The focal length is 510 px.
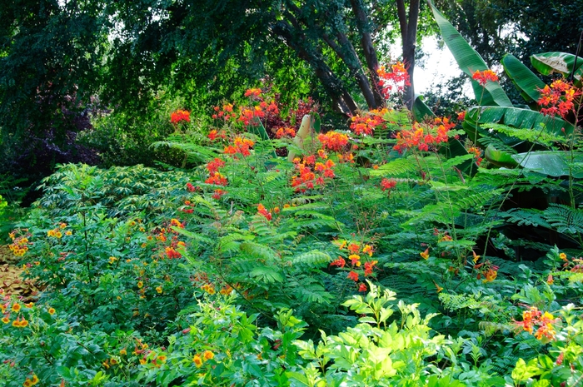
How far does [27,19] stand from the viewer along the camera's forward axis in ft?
28.0

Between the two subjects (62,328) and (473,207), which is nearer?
(62,328)

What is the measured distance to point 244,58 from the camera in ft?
26.6

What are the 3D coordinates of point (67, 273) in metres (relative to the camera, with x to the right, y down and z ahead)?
(-1.53, 0.55, 3.46)

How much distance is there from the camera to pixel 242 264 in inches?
104

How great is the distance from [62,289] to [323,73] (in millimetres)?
6473

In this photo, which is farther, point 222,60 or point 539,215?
point 222,60

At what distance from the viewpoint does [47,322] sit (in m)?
2.72

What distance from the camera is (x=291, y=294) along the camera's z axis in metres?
2.84

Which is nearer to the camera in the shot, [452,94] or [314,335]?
[314,335]

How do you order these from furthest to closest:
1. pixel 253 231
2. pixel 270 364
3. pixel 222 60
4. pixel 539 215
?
pixel 222 60, pixel 539 215, pixel 253 231, pixel 270 364

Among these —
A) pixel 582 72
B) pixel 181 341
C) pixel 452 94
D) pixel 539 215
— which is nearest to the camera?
pixel 181 341

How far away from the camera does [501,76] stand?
39.5 feet

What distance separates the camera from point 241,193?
12.0ft

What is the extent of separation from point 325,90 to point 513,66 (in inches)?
157

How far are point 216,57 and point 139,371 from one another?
22.4ft

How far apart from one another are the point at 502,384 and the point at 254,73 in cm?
665

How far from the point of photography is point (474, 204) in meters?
3.21

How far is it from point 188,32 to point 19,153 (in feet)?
14.6

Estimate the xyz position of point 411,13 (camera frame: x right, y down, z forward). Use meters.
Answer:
(2.15, -3.24, 9.10)

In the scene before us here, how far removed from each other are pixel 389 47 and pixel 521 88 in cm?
629

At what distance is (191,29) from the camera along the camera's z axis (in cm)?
740

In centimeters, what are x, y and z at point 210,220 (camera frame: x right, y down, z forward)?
(-53, 18, 330)
